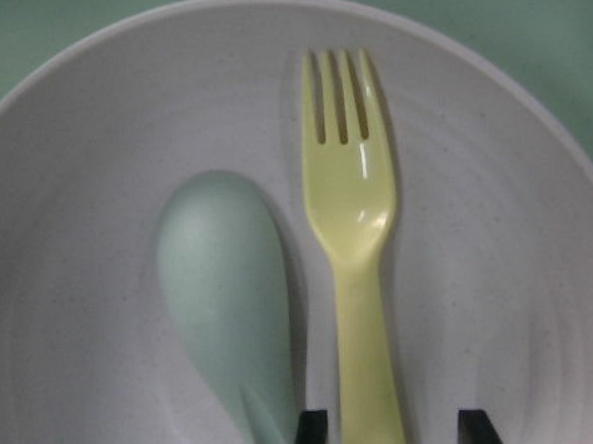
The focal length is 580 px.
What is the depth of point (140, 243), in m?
0.167
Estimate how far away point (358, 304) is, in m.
0.159
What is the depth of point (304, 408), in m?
0.167
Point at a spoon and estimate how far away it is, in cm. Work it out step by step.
Position in the image: (219, 253)
Edges: (207, 173), (245, 438)
Apparent size = sqrt((245 - 207)**2 + (438 - 173)**2) = 268 px
Physical size ~ 7.5 cm
Distance from the camera = focal length * physical size / apparent size = 580 * 7.5 / 268 = 16.2 cm
